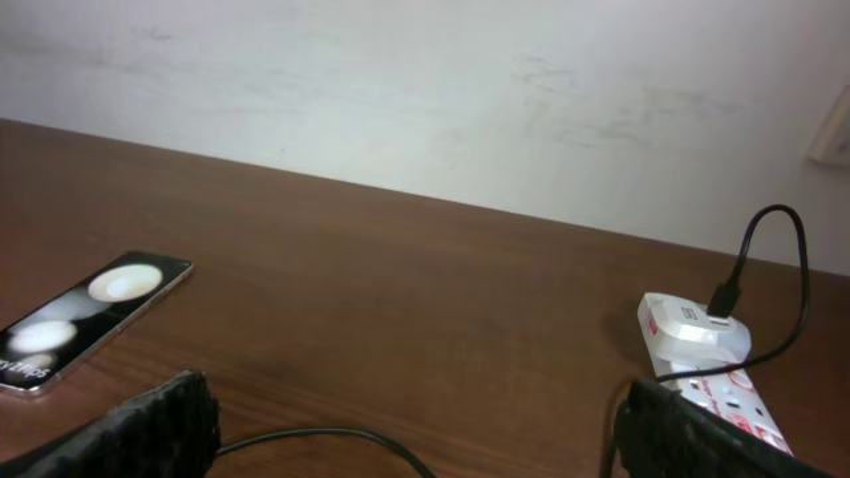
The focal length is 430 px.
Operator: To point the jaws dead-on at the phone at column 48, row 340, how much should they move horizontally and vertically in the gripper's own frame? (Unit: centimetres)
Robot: To center the phone at column 48, row 340 on the tool axis, the gripper moves 27.6 centimetres left and 12.9 centimetres down.
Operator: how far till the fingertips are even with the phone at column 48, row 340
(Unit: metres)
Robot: The phone at column 48, row 340 lies ahead of the gripper tips, along the gripper axis, by 0.181 metres.
